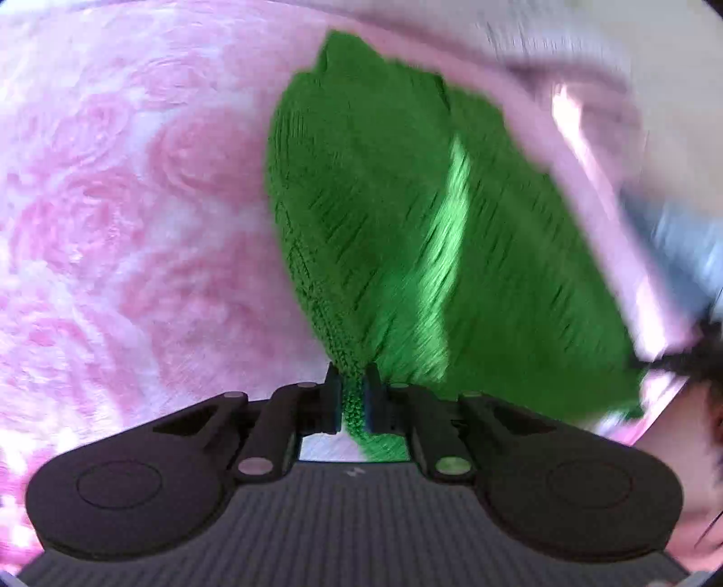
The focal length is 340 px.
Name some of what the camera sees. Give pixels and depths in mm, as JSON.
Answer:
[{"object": "green knitted garment", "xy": [384, 216], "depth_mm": 236}, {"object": "pink rose-patterned blanket", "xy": [113, 203], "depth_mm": 179}]

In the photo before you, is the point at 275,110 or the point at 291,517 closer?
the point at 291,517

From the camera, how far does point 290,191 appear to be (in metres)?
0.226

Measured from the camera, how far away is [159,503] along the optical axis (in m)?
0.044

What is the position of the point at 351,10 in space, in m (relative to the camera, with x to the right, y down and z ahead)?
(-0.007, -0.518, 0.466)

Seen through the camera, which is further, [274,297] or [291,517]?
[274,297]

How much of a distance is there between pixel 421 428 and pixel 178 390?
129 mm

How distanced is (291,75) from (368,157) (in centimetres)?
16.6

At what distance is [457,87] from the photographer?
0.460 m

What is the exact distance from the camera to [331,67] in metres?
0.335

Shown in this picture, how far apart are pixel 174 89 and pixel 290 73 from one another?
5.40 inches

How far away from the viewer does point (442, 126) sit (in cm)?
36.1

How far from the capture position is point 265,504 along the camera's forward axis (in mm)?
50

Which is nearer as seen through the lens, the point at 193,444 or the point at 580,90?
the point at 193,444

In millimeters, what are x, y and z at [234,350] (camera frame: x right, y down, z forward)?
(-64, 33, 170)

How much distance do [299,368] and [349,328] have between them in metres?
0.035

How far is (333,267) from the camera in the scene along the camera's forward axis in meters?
0.203

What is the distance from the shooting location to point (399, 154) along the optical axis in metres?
0.286
